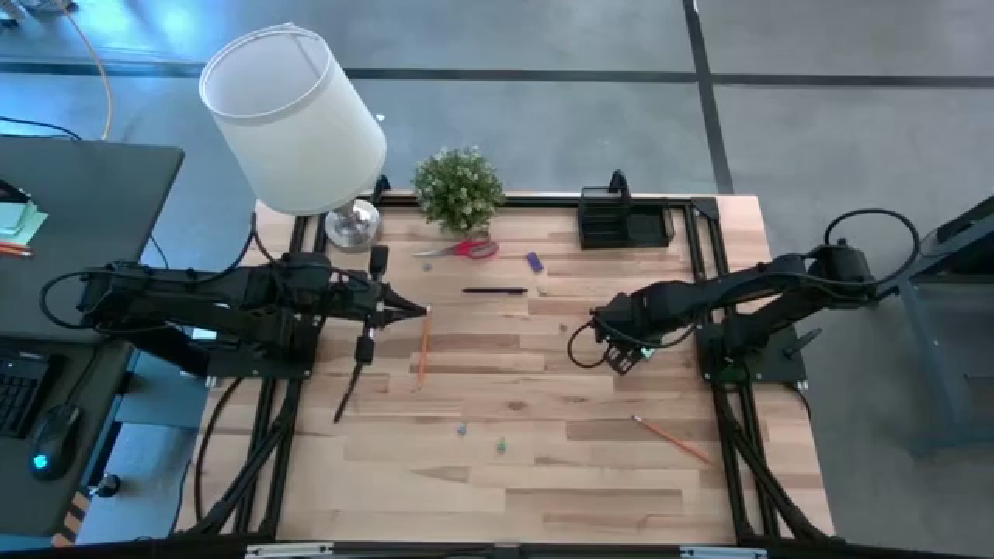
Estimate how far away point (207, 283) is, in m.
0.730
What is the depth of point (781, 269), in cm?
68.3
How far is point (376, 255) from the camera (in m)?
0.791
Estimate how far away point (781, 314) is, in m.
0.799
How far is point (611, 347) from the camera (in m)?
0.934
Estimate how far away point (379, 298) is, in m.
0.794
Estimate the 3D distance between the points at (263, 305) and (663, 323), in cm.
60.2
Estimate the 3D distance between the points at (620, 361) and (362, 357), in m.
0.468
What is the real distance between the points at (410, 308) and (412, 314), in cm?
1.0
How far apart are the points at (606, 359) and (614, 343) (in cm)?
3.3
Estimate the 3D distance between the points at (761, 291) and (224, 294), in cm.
77.2
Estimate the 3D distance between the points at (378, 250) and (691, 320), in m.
0.506
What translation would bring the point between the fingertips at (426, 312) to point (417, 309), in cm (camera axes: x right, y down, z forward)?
-1.4, -0.6, -1.1
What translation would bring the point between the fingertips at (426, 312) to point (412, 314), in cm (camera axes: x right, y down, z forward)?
-2.0, 0.1, -1.6
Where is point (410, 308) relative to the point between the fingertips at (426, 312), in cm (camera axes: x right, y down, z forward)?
-2.3, -0.9, -1.4
